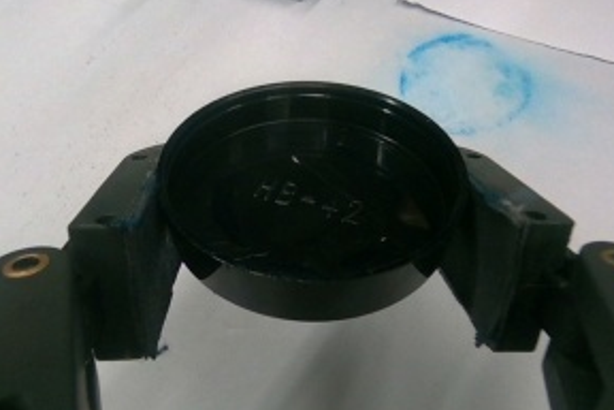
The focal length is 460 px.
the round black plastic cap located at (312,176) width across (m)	0.059
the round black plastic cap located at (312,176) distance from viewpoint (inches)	4.2
